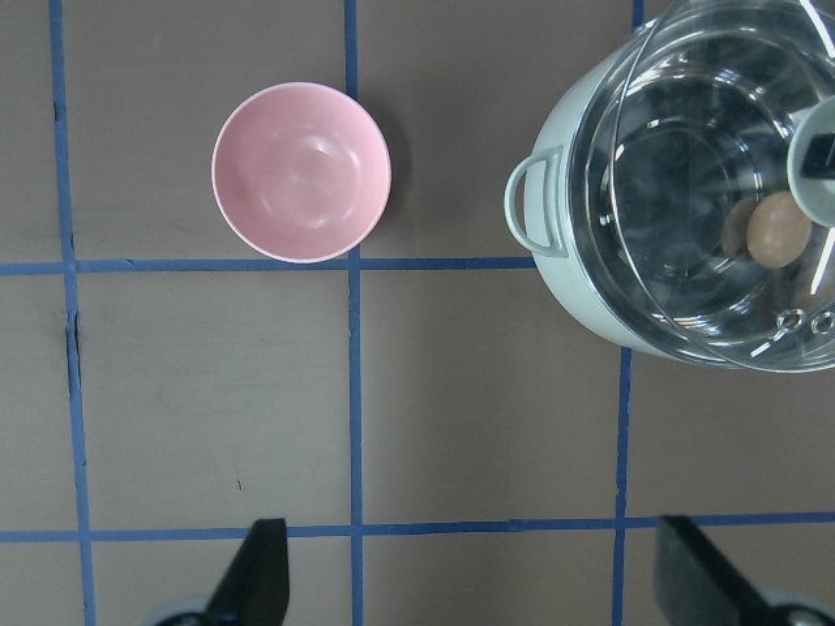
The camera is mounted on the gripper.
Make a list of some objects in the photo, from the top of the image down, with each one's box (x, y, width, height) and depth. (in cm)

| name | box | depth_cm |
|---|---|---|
| glass lid | [608, 0, 227, 372] | 48.0 |
| pink bowl | [213, 82, 177, 180] | 49.8 |
| brown egg | [746, 192, 66, 77] | 45.4 |
| brown egg | [720, 197, 37, 61] | 48.2 |

